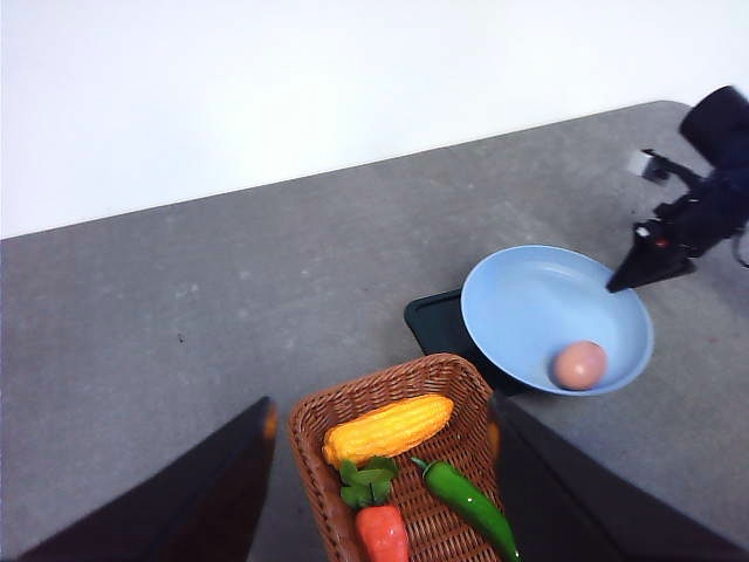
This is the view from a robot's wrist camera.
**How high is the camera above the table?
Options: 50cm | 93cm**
50cm

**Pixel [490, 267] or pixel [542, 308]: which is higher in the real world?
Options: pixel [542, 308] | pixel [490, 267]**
pixel [490, 267]

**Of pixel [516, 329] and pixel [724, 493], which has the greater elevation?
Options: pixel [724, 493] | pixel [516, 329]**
pixel [516, 329]

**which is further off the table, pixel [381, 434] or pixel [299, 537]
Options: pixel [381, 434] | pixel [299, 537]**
pixel [381, 434]

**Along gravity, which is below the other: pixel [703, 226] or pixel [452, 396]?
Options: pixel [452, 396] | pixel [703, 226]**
pixel [452, 396]

